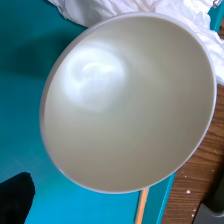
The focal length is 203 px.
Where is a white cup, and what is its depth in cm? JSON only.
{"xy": [129, 106], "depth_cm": 13.2}
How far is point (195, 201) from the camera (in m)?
0.258
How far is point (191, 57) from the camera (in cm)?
8.9
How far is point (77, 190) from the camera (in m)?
0.182
